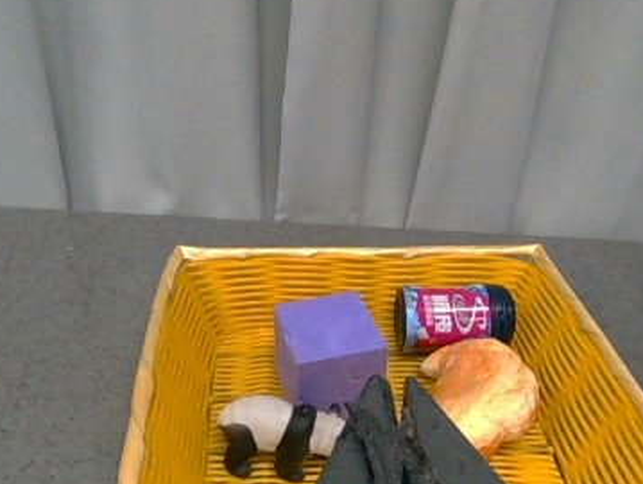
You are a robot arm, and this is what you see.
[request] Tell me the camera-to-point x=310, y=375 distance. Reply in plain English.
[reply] Its depth is about 42 cm.
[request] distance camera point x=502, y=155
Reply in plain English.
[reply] Roughly 64 cm.
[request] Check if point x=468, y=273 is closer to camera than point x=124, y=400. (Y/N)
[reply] N
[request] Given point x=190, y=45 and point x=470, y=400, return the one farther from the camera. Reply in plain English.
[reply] Point x=190, y=45 lies farther out.
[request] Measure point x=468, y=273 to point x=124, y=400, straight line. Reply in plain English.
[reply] Roughly 26 cm in a straight line.
